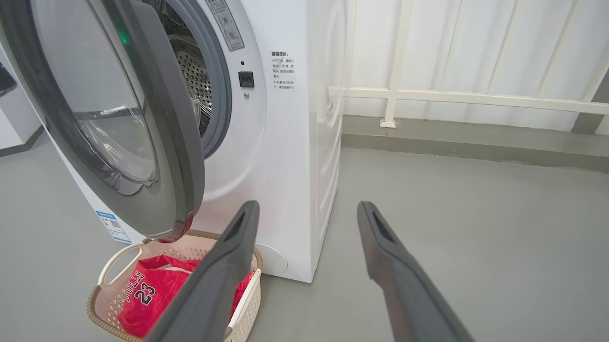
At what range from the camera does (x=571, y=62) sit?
1.08m

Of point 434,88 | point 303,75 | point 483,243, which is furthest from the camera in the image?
point 434,88

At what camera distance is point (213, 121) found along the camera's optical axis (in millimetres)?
438

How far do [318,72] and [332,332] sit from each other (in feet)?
1.72

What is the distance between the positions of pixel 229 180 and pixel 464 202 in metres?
0.84

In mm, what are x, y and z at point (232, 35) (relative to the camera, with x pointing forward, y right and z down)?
(362, -103, -193)

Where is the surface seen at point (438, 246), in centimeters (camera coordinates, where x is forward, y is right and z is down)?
(72.2, 39.5, 22.4)

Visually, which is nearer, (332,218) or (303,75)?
(303,75)

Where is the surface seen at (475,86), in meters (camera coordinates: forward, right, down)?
(1.237, 0.837, -0.413)

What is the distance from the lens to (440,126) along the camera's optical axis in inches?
51.39

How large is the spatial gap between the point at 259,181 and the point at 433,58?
1.20 m

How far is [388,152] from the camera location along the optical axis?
1.24 metres

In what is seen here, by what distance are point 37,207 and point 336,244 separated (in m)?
1.20

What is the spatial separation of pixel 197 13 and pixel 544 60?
58.02 inches

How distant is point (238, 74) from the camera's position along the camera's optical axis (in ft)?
1.27

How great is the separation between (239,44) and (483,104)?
1.40m

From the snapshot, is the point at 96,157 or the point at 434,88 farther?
the point at 434,88

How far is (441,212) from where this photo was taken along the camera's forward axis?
33.50 inches

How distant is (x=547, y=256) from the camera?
67.4 cm

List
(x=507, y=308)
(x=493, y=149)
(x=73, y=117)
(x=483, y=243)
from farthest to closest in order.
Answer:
(x=493, y=149), (x=483, y=243), (x=507, y=308), (x=73, y=117)

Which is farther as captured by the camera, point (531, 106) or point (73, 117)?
point (531, 106)

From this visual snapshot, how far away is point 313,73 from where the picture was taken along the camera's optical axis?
37.3cm

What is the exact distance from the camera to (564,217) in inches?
31.77
